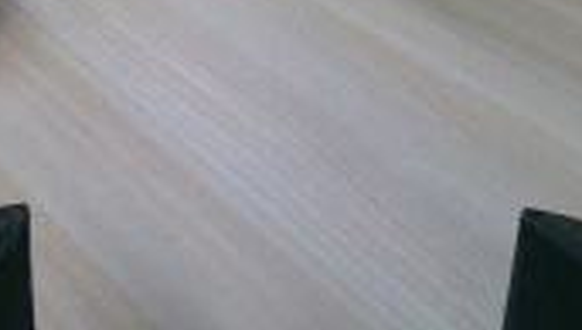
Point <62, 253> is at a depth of 5.8 inches.
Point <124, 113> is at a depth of 6.4 inches.
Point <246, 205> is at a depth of 6.0 inches.
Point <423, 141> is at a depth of 6.3 inches.
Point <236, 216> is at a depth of 5.9 inches.
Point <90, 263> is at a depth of 5.7 inches.
